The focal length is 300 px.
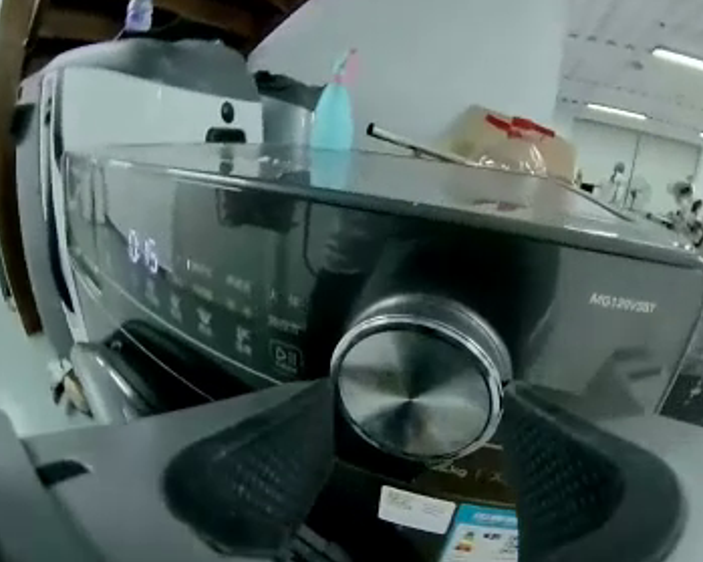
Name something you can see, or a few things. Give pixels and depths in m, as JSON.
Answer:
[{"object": "lit display", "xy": [144, 248], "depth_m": 0.178}]

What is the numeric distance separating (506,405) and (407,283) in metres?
0.053

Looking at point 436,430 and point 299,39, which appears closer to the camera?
point 436,430

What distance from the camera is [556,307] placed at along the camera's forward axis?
0.089 metres

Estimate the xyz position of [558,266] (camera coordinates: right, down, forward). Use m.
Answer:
(0.067, -0.003, 0.085)

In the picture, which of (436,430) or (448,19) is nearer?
(436,430)

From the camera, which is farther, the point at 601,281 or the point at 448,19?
the point at 448,19

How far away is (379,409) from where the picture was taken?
100mm

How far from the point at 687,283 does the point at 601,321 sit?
0.036 metres

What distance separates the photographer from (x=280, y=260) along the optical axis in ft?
0.424

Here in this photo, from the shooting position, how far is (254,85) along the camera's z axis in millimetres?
754

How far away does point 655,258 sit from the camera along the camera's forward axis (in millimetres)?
70

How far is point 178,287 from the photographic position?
0.169 metres

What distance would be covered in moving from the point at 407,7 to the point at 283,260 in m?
1.754

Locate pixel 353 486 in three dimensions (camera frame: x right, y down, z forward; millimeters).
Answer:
(-3, 113, 157)

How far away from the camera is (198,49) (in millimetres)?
559

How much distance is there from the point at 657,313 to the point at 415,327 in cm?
8.8

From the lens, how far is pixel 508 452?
81mm
